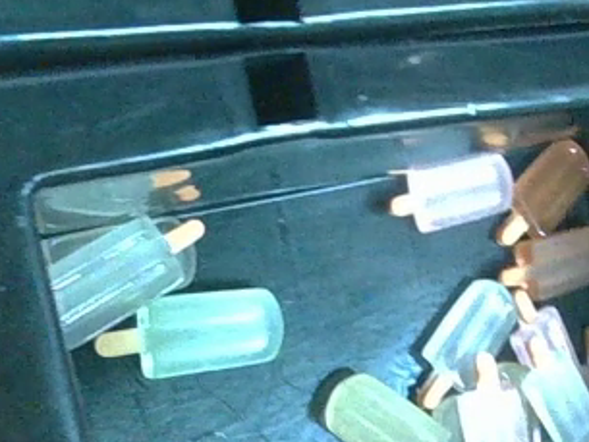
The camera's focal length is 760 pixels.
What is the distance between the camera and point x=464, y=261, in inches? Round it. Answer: It's roughly 7in from the lens.
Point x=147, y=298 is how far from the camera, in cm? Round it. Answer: Roughly 13cm.
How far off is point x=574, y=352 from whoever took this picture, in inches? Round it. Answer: 7in from the camera.
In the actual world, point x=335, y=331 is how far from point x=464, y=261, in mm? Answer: I'd say 37mm.
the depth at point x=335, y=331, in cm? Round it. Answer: Roughly 16cm.
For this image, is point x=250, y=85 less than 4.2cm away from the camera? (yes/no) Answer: no
